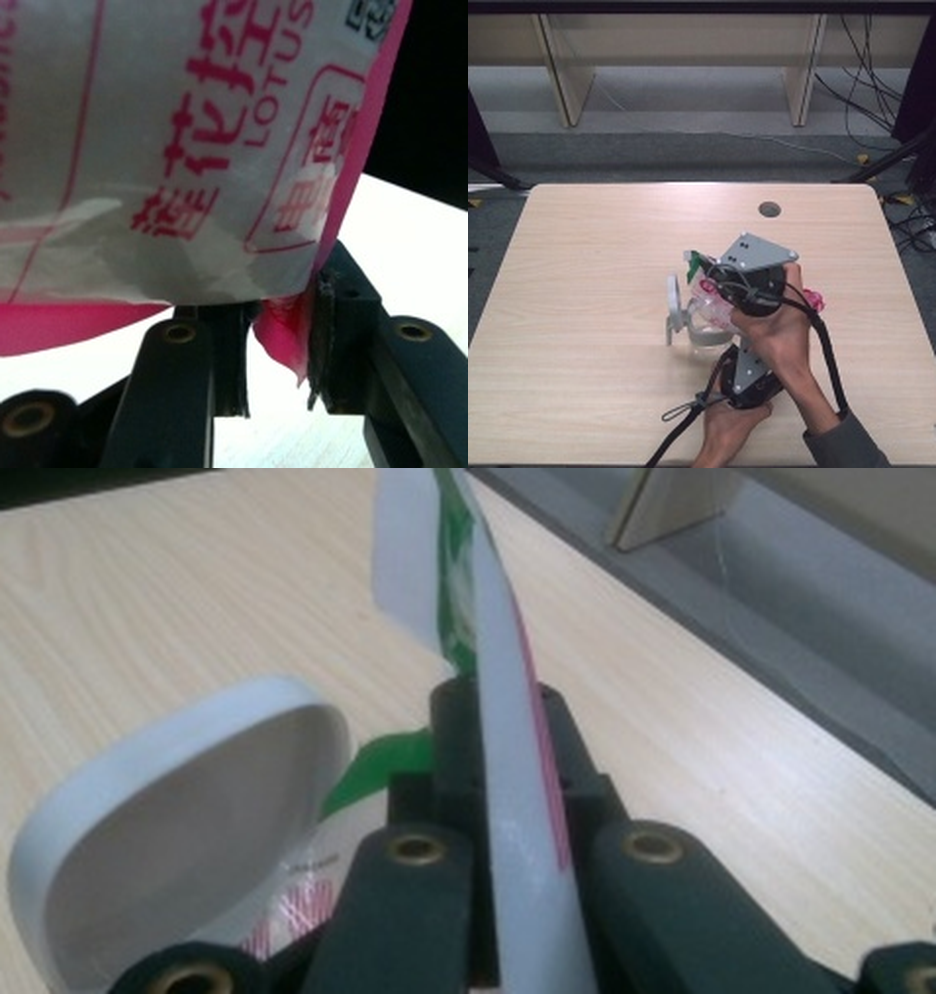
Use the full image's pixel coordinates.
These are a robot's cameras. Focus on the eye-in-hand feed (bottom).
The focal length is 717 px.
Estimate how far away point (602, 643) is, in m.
0.488
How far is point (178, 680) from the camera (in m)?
0.378
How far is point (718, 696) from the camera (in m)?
0.476
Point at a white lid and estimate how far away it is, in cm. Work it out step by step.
Pixel: (173, 838)
Edges: (20, 929), (345, 731)
Size in pixels = √((345 - 20)² + (929 - 731)²) = 381 px
Real size ≈ 7.2 cm
Depth = focal length · real size / size in pixels = 717 · 7.2 / 381 = 13.5 cm
